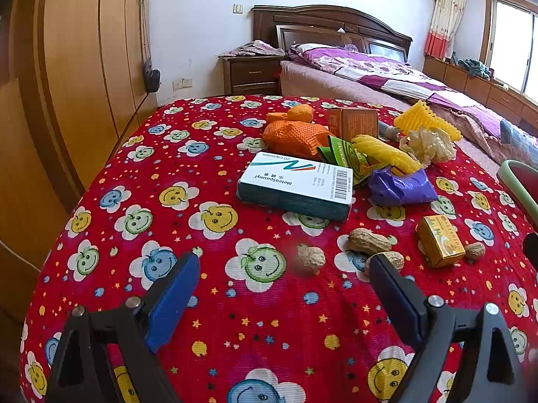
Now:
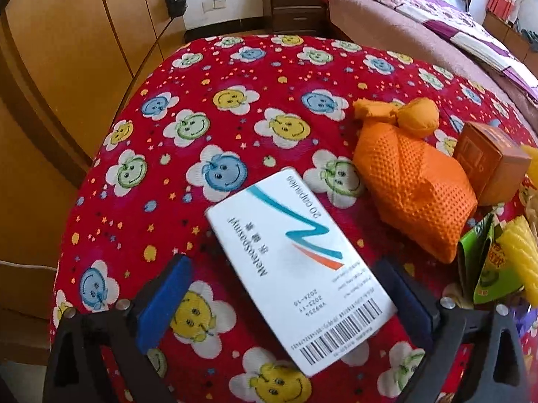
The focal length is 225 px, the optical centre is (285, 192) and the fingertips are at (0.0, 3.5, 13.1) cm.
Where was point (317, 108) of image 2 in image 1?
[247, 125]
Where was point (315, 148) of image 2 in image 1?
[244, 137]
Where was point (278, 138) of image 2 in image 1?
[225, 135]
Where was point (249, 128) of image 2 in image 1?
[211, 133]
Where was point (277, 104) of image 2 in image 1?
[226, 125]
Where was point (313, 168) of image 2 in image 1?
[242, 143]
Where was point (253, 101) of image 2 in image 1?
[213, 124]
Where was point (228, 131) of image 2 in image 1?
[200, 135]
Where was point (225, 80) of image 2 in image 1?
[198, 118]
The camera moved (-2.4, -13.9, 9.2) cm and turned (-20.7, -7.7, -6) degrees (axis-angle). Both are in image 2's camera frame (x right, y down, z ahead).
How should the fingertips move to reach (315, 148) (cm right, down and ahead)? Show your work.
In image 1: (244, 137)
Lens distortion: small
Without the rotation = (244, 137) rotated by (20.7, 7.7, 6) degrees = (282, 36)
Parallax in y = 36 - 148 = -112 px
Pixels from centre = 36 - 192 = -156 px
Depth = (focal length * move down - pixels from centre * move ahead) / parallax = (225 * (-13.9) - (-156) * 9.2) / (-112) = (-3127.5 - (-1435.2)) / (-112) = -1692.3 / (-112) = 15.1 cm
Right of the camera = (x - centre x) * depth / focal length = (315 - 285) * 15.1 / 225 = 2.0 cm
Down from the camera = (y - centre y) * depth / focal length = (148 - 192) * 15.1 / 225 = -3.0 cm
From the fingertips = (right, down, depth) - fingertips = (2.0, -3.0, 15.1) - (0.0, 3.5, 13.1) = (2.0, -6.5, 2.0) cm
Between the fingers? no
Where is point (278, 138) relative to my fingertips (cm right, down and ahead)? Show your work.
In image 1: (225, 135)
Lens distortion: small
Without the rotation = (225, 135) rotated by (20.7, 7.7, 6) degrees = (261, 32)
Parallax in y = 32 - 138 = -106 px
Pixels from centre = 32 - 192 = -160 px
Depth = (focal length * move down - pixels from centre * move ahead) / parallax = (225 * (-13.9) - (-160) * 9.2) / (-106) = (-3127.5 - (-1472)) / (-106) = -1655.5 / (-106) = 15.6 cm
Right of the camera = (x - centre x) * depth / focal length = (278 - 285) * 15.6 / 225 = -0.5 cm
Down from the camera = (y - centre y) * depth / focal length = (138 - 192) * 15.6 / 225 = -3.7 cm
From the fingertips = (right, down, depth) - fingertips = (-0.5, -3.7, 15.6) - (0.0, 3.5, 13.1) = (-0.5, -7.2, 2.5) cm
Between the fingers? no
